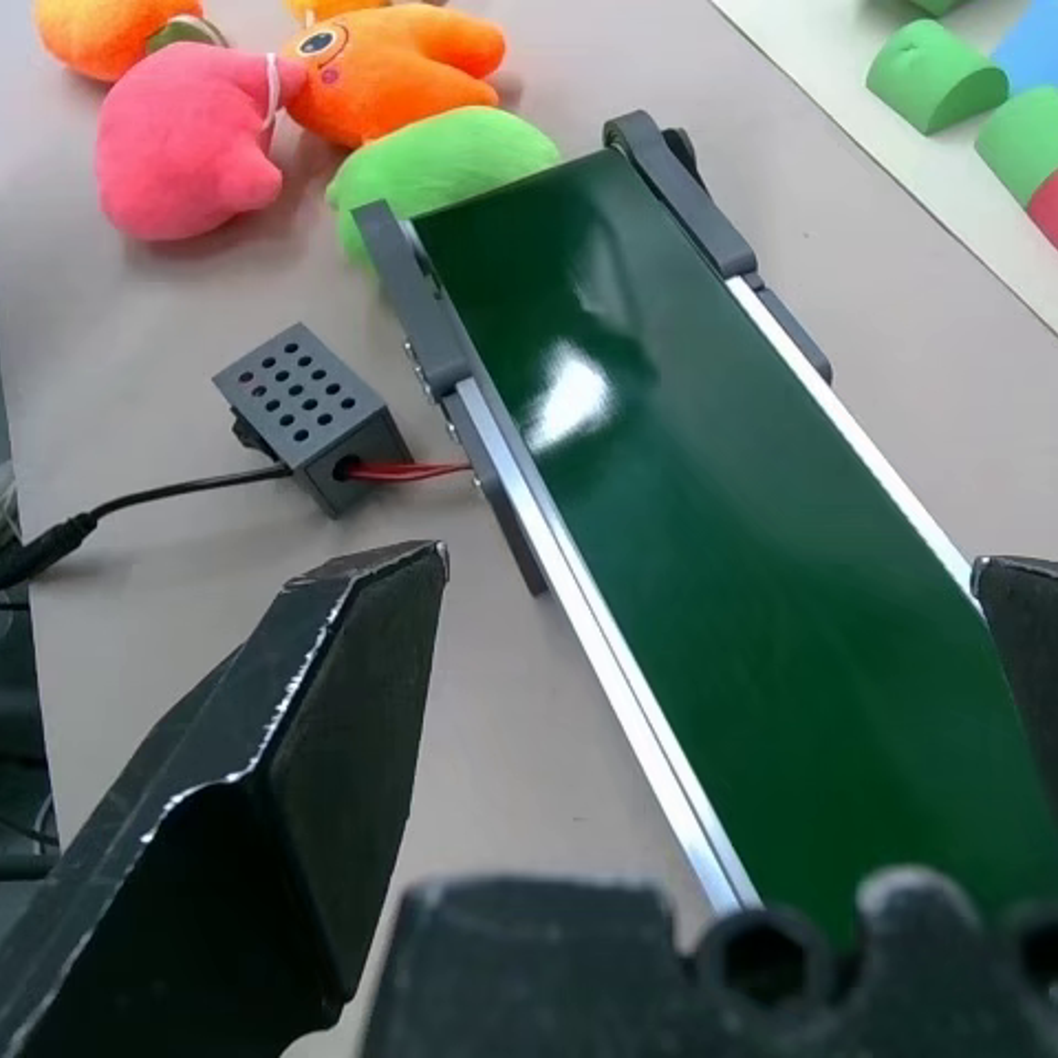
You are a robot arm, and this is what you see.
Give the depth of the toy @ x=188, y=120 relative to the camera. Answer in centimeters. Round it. 37 cm
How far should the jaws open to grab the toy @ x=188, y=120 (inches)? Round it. 3 in
